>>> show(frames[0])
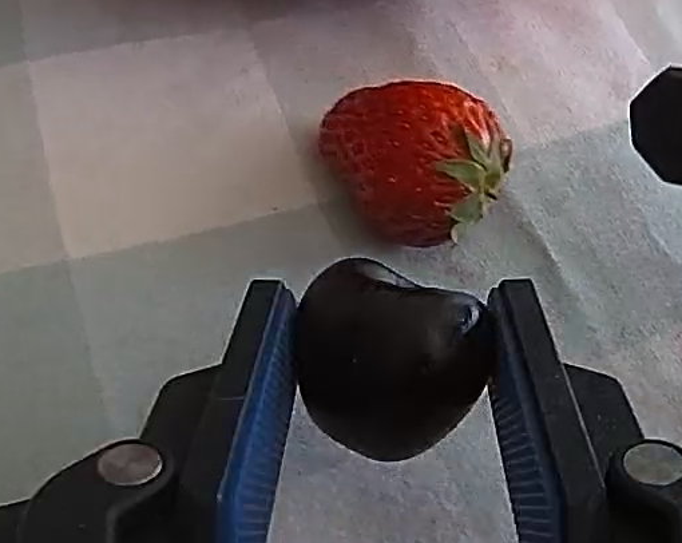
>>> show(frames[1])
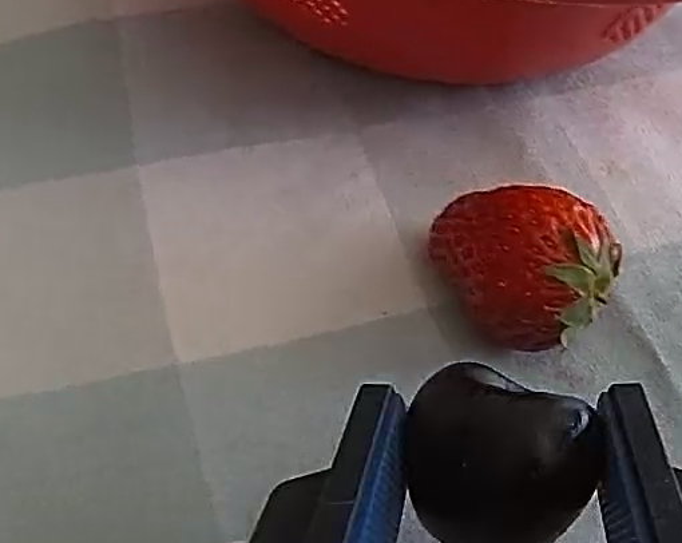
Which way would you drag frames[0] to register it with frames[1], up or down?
down
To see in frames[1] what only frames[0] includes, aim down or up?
down
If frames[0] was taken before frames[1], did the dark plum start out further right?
no
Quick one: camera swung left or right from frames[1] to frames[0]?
right
